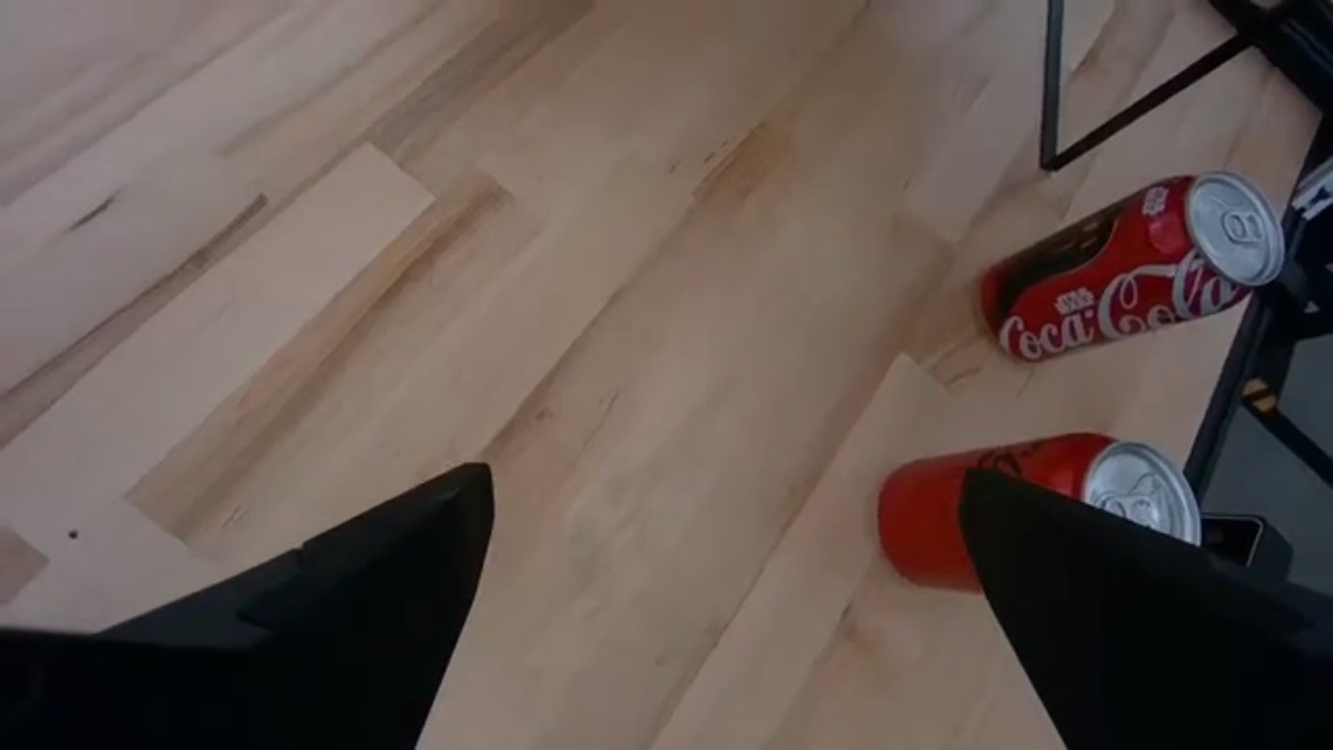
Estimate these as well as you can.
Estimate the distance from the camera to the Coca-Cola can located at (1163, 259). Tell me briefly. It's 289 millimeters away.
gripper aperture needed for the Coca-Cola can located at (1163, 259)? Tell me briefly. 60 millimeters
